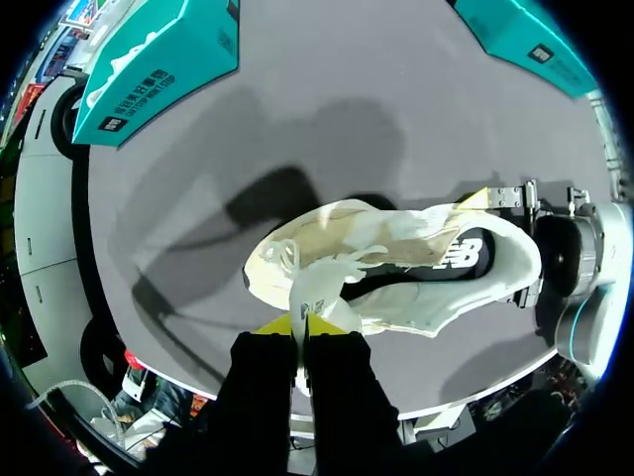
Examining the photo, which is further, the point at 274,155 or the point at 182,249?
the point at 182,249

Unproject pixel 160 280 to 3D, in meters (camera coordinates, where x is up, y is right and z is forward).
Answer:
(-0.080, -0.281, 0.316)

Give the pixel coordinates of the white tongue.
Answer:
(318, 291)

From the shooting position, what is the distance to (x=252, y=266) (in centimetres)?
20.0

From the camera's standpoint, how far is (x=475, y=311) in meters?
0.212

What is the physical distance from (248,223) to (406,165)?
202 millimetres

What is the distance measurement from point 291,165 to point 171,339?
43.0 cm

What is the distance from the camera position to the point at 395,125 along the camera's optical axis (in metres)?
0.200

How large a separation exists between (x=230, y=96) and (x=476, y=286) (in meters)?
0.378

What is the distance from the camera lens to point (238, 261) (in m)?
0.269

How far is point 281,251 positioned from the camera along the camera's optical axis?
0.184 metres

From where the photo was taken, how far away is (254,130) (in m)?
0.235

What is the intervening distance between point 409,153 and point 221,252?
0.270 metres

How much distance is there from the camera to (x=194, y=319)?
311 mm

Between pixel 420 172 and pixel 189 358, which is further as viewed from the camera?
pixel 189 358

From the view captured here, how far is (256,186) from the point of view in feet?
0.810

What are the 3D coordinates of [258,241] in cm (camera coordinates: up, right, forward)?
(-0.5, -6.6, 25.8)

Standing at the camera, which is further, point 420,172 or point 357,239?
point 420,172
